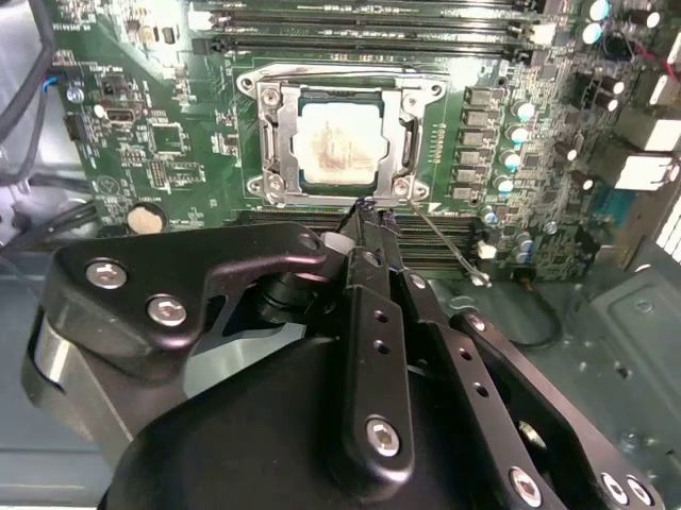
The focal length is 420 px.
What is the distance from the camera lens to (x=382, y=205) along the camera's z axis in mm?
246

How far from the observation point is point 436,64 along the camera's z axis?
0.663 feet

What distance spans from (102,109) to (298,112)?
96 millimetres

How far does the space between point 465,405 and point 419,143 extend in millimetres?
163

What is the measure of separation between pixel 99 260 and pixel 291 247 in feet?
0.145

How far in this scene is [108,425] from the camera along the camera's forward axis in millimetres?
64

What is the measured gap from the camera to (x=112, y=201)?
24.5 cm

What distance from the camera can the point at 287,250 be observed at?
10.3 cm

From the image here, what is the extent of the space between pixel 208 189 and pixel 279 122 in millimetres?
61

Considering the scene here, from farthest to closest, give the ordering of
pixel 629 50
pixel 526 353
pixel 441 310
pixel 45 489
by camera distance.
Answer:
pixel 526 353 → pixel 629 50 → pixel 45 489 → pixel 441 310

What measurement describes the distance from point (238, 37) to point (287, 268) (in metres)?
0.142

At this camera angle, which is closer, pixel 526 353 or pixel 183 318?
pixel 183 318

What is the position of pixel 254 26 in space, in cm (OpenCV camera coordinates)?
(-3.8, -10.4, 19.2)

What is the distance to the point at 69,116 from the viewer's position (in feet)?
0.703

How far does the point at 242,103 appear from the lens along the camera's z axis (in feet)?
0.701

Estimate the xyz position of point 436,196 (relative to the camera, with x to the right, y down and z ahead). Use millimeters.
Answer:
(56, -33, 242)

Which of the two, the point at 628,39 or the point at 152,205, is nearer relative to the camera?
the point at 628,39

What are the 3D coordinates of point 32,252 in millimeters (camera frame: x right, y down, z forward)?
(-204, 0, 278)

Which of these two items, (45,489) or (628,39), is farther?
(628,39)

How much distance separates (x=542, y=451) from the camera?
0.091m

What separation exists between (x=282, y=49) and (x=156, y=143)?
0.280 ft

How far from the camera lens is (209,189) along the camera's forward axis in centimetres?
24.1

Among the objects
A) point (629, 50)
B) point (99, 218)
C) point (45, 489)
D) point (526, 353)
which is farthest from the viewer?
point (99, 218)
